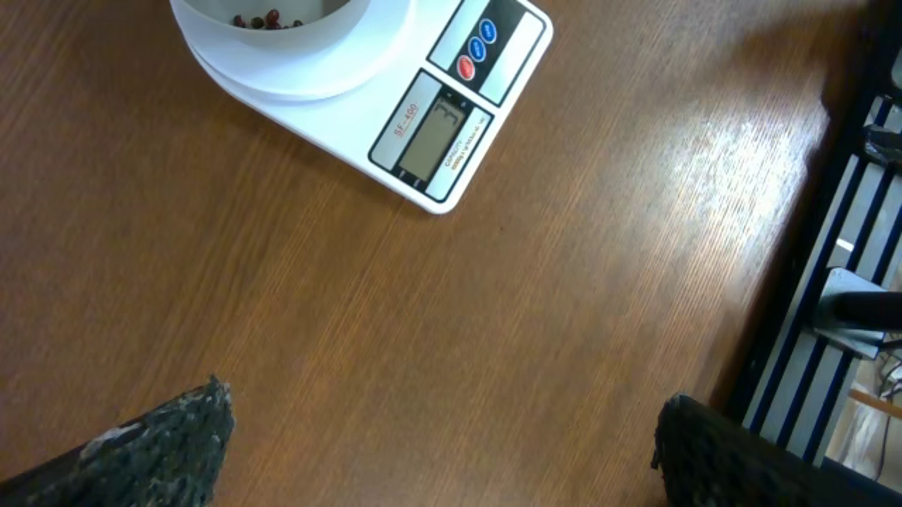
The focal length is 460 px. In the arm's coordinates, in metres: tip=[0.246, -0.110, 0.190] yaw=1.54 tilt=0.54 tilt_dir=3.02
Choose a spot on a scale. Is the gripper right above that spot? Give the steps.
Scale: pixel (439, 134)
Where the gripper would land: (434, 332)
Error right in the image ≈ 0.001 m
Error up in the image ≈ 0.125 m
Image right, in the arm's axes = (cos(yaw), sin(yaw)) = (cos(1.54), sin(1.54)) = (0.031, 1.000)
Image up, in the arm's axes = (-sin(yaw), cos(yaw)) = (-1.000, 0.031)
Move = error right × image right + error up × image up = 0.001 × (0.031, 1.000) + 0.125 × (-1.000, 0.031) = (-0.125, 0.005) m
Goal = tip + move = (0.246, -0.110) + (-0.125, 0.005) = (0.121, -0.105) m
Distance to move = √((-0.125)² + 0.005²) = 0.125 m
Lined up (within 0.02 m)? 0.125 ≥ 0.02, so no
